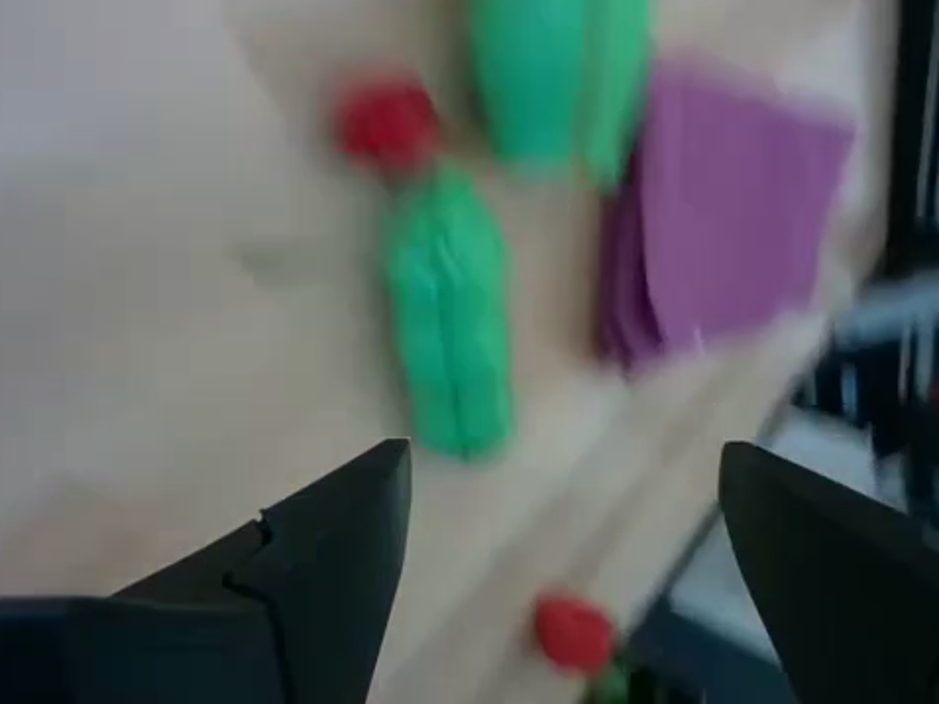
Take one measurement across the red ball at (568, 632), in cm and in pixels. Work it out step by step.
True size ≈ 3.6 cm
Edges: (535, 623), (614, 645)
Apparent size = √((614 - 535)² + (645 - 623)²) = 82 px
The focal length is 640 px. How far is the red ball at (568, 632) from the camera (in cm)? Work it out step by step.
Distance = focal length · true size / apparent size = 640 · 3.6 / 82 = 28.1 cm
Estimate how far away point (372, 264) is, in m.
0.17
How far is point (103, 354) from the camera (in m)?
0.13
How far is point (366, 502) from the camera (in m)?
0.08
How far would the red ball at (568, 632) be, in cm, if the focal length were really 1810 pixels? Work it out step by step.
Distance = focal length · true size / apparent size = 1810 · 3.6 / 82 = 79.5 cm
